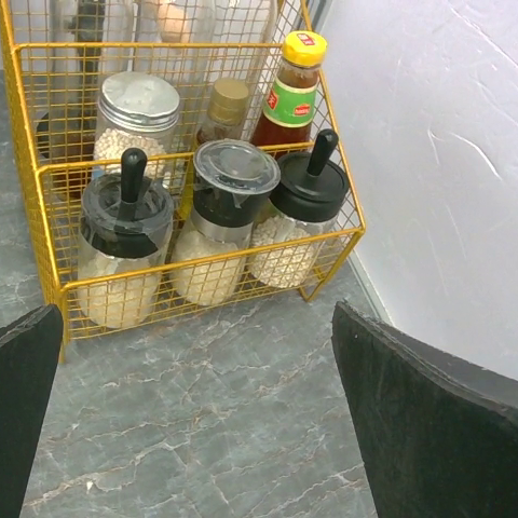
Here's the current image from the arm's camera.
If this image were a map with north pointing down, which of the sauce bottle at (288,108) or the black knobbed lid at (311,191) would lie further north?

The black knobbed lid.

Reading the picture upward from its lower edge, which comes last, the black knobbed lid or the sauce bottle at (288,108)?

The sauce bottle.

